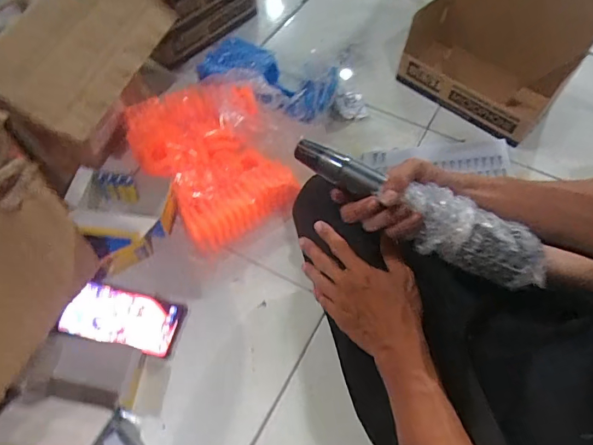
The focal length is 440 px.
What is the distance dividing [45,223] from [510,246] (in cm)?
46.7

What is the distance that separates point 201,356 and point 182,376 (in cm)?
3.3

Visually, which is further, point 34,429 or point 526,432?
point 34,429

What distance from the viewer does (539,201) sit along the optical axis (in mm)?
417

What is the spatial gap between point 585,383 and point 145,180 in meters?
0.562

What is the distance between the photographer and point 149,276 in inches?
24.24

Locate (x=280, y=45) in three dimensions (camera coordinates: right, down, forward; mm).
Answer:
(-38, -429, 1055)

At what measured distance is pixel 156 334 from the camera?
22.79 inches

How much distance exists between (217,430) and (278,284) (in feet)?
0.680

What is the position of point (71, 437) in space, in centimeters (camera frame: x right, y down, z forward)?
(-23.7, 22.6, 45.7)

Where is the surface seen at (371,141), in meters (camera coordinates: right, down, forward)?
(0.134, -0.146, 0.784)

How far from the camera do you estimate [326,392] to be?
551 millimetres

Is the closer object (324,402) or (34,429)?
(34,429)

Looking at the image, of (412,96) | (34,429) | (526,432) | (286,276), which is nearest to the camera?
(526,432)

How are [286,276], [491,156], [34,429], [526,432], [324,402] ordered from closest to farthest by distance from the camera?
1. [526,432]
2. [34,429]
3. [324,402]
4. [286,276]
5. [491,156]

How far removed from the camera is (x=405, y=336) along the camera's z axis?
1.400 feet

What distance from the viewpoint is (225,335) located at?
59.8 cm

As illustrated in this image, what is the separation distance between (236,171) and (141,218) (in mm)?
172

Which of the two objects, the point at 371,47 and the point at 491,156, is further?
the point at 371,47

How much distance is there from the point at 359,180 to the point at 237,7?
678 millimetres

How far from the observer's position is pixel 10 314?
0.428 m

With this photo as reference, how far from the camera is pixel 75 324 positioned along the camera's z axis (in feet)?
1.911

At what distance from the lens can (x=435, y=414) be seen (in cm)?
36.5
